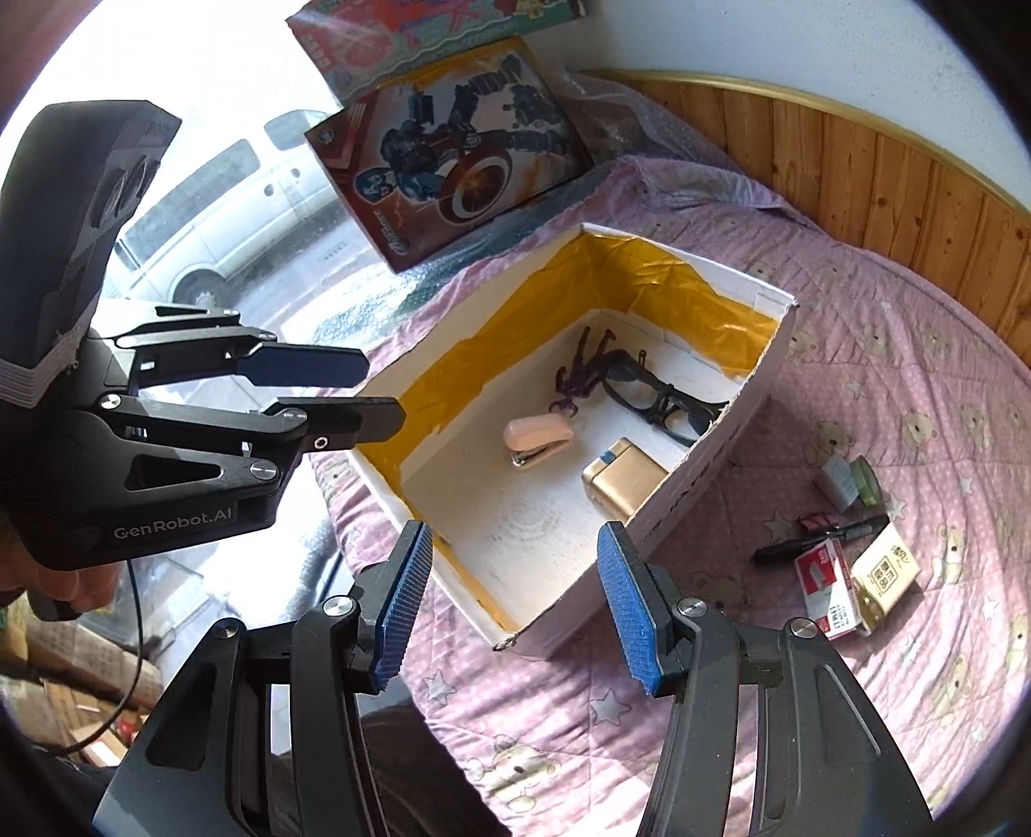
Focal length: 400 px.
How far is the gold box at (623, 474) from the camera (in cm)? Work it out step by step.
Real size ≈ 5.1 cm
Opposite edges: (598, 505), (643, 452)
Apparent size = sqrt((643 - 598)^2 + (505 - 452)^2) = 70 px
Distance from the camera = focal length * real size / apparent size = 400 * 5.1 / 70 = 29.1 cm
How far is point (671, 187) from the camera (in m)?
0.54
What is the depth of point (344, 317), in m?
0.58
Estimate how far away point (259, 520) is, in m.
0.09
